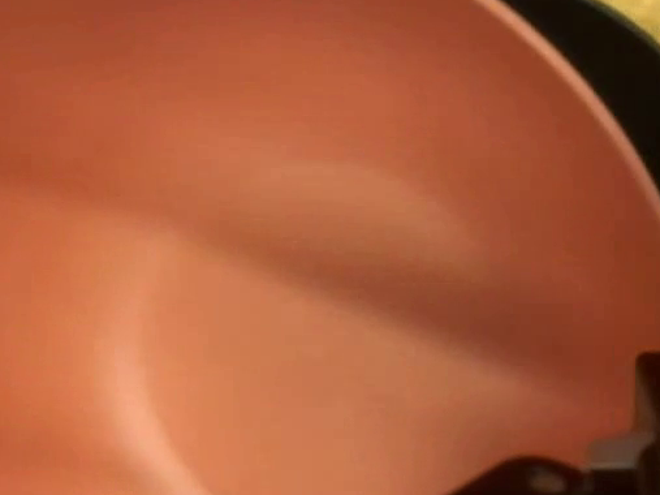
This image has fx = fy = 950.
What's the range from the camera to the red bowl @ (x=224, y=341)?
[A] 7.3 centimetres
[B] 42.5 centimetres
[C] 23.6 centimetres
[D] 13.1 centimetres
C
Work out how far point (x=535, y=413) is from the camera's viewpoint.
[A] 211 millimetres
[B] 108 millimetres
A
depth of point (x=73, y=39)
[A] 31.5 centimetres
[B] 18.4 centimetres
B
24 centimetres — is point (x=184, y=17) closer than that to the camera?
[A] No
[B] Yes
B
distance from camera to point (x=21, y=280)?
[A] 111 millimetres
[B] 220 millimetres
B
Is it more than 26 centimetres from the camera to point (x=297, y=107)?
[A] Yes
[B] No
B
